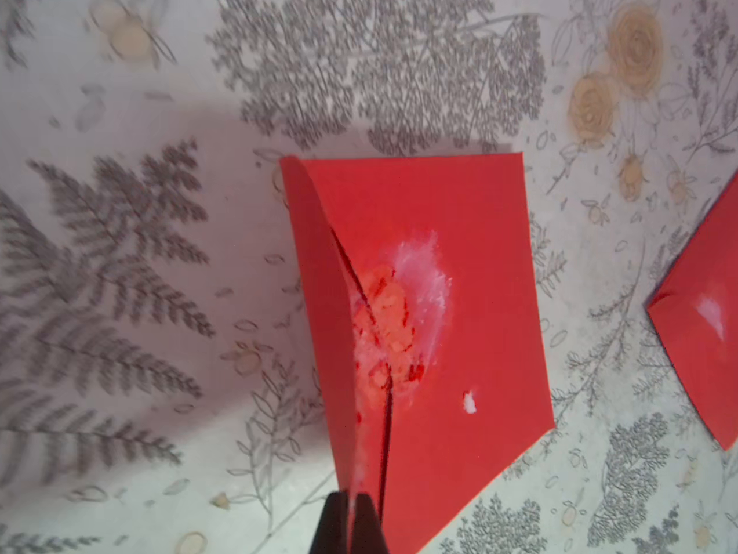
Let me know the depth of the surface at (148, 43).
The range from the camera to the surface at (148, 43) is 10.6 cm.

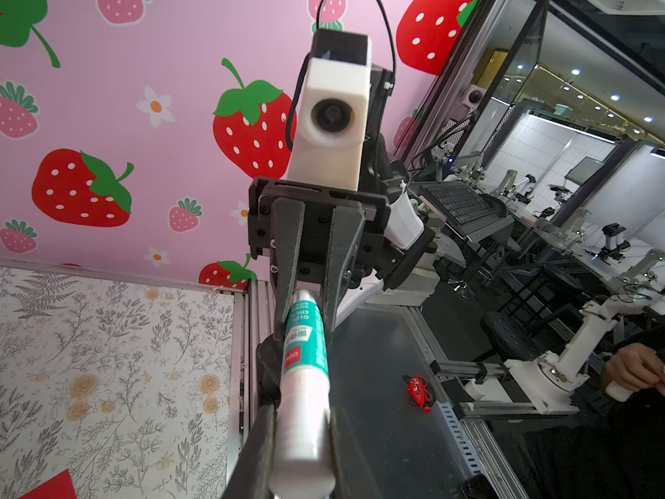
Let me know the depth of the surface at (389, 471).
The range from the camera to the surface at (389, 471) is 52.0 cm.

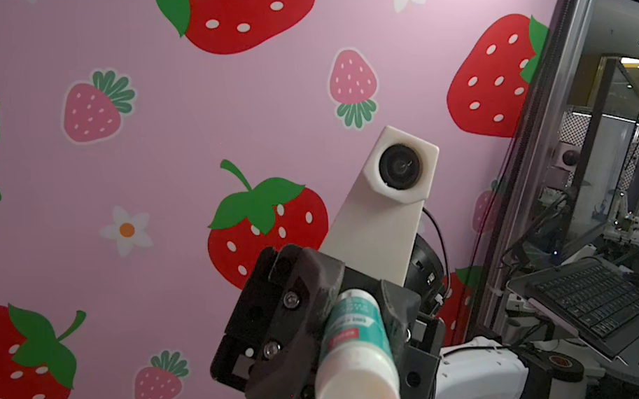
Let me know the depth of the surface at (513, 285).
The range from the camera to the surface at (513, 285) is 67.8 cm.

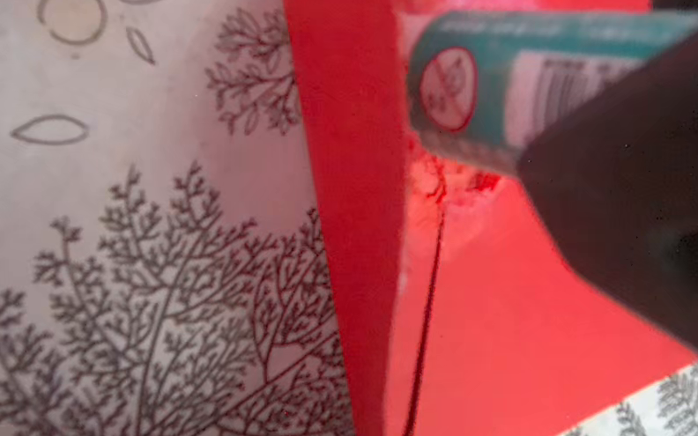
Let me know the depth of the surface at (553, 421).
The range from the camera to the surface at (553, 421) is 11.7 cm.

